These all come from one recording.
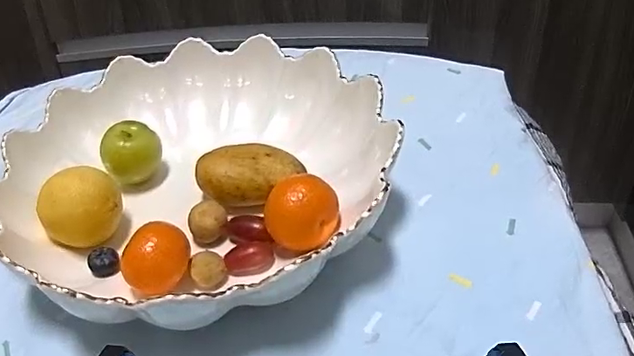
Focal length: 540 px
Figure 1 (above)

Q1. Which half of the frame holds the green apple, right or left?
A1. Left

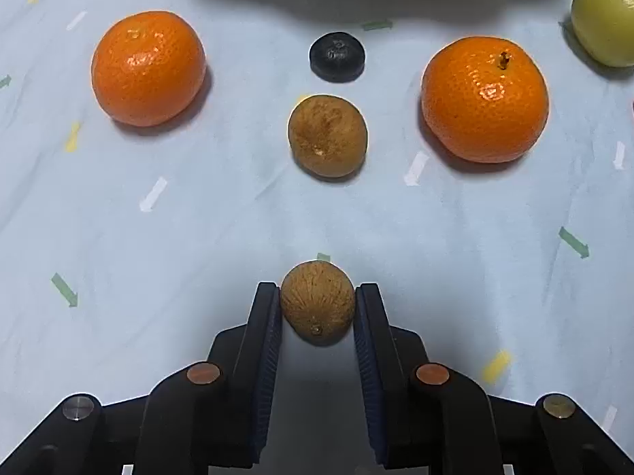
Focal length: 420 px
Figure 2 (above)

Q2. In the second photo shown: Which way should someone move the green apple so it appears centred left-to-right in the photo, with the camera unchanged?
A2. Left

